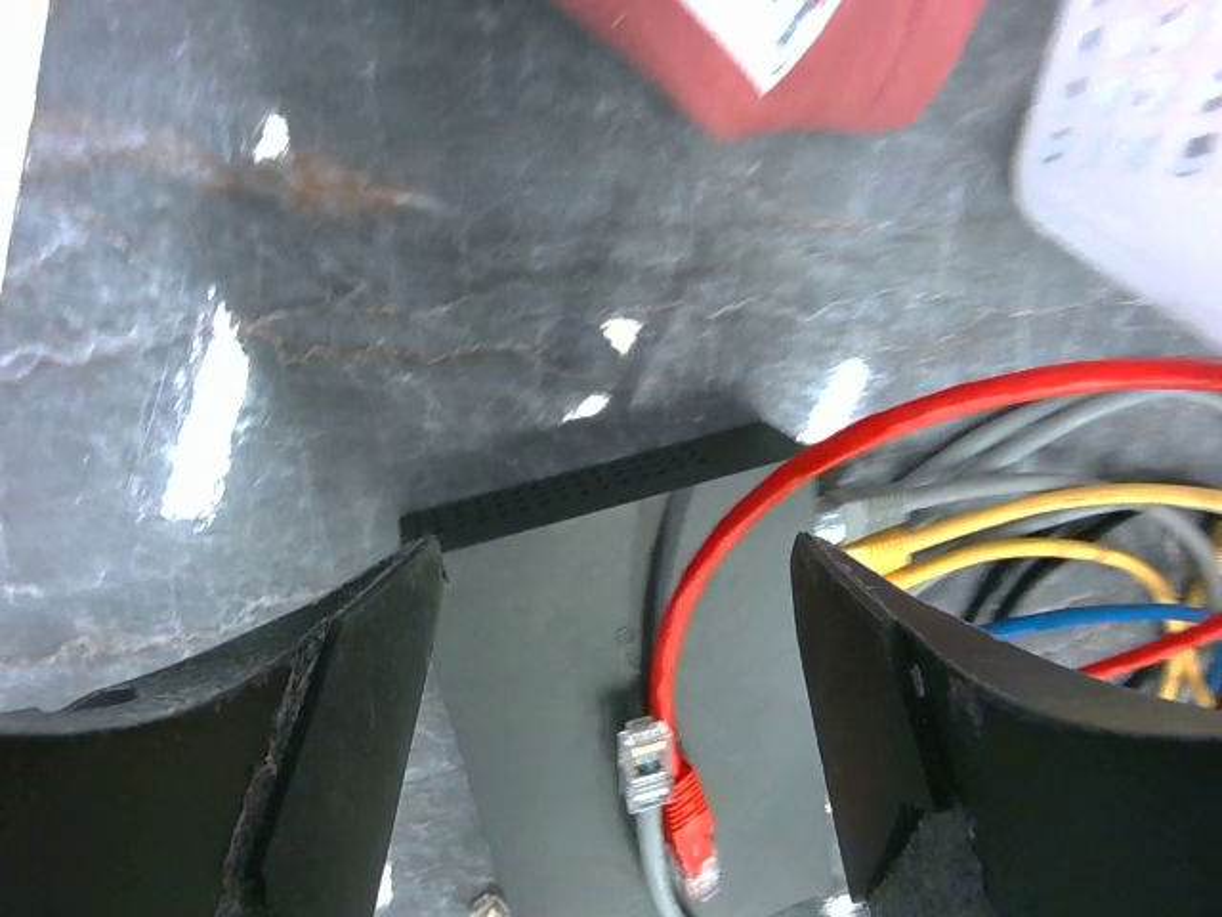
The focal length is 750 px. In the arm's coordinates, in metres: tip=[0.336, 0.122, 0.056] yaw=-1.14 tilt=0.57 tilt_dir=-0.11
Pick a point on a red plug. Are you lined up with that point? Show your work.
Red plug: pixel (690, 820)
Going straight down, the gripper lands at: (580, 502)
Gap right in the picture ~ 0.024 m
Gap up in the picture ~ -0.091 m
Picture right, in the arm's axes = (cos(yaw), sin(yaw)) = (cos(-1.14), sin(-1.14)) = (0.418, -0.909)
Picture up, in the arm's axes = (-sin(yaw), cos(yaw)) = (0.909, 0.418)
Move = gap right * picture right + gap up * picture up = 0.024 * (0.418, -0.909) + (-0.091) * (0.909, 0.418) = (-0.073, -0.060) m
New position = tip + move = (0.336, 0.122) + (-0.073, -0.060) = (0.263, 0.062) m
Length of the move = sqrt((-0.073)**2 + (-0.060)**2) = 0.094 m
Lined up (within 0.02 m)? 0.094 >= 0.02, so no
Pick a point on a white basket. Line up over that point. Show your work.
White basket: pixel (1117, 163)
Going straight down, the gripper lands at: (580, 502)
Gap right in the picture ~ 0.114 m
Gap up in the picture ~ 0.072 m
Picture right, in the arm's axes = (cos(yaw), sin(yaw)) = (cos(-1.14), sin(-1.14)) = (0.418, -0.909)
Picture up, in the arm's axes = (-sin(yaw), cos(yaw)) = (0.909, 0.418)
Move = gap right * picture right + gap up * picture up = 0.114 * (0.418, -0.909) + 0.072 * (0.909, 0.418) = (0.113, -0.074) m
New position = tip + move = (0.336, 0.122) + (0.113, -0.074) = (0.449, 0.048) m
Length of the move = sqrt(0.113**2 + (-0.074)**2) = 0.135 m
Lined up before the move (within 0.02 m)? 0.135 >= 0.02, so no
